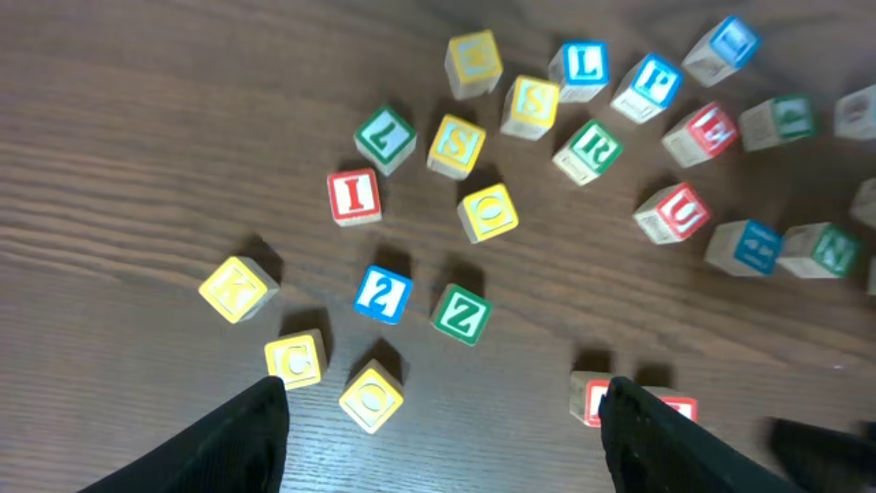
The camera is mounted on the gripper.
If the image were flipped only top to bottom, which side of the yellow block seen at <293, 354> would the green block seen at <460, 315> be on, right or left?
Answer:
right
Suppose a tracker confused the two and placed the green block seen at <460, 315> at the yellow block seen at <293, 354>'s location. In the image, is its error toward the right or left?
Answer:
left
